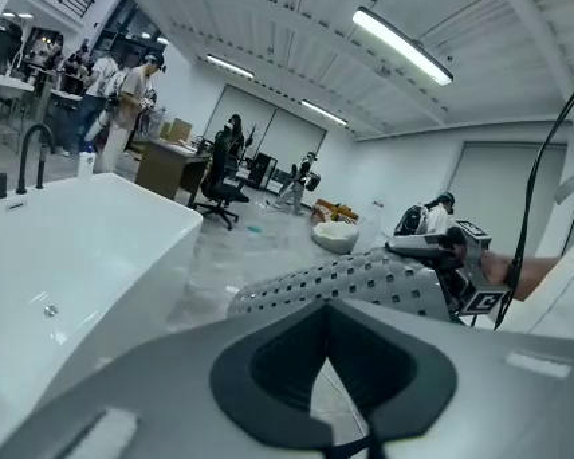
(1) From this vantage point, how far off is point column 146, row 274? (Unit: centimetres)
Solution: about 66.9 centimetres
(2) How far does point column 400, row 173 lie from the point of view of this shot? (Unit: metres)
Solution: about 3.407 metres
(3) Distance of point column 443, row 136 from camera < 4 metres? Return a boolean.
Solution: true
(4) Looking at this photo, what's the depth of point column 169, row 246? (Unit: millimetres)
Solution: about 836 millimetres
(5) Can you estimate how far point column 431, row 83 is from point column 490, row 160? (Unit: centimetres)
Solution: about 134.5 centimetres
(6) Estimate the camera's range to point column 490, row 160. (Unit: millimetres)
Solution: about 1736 millimetres
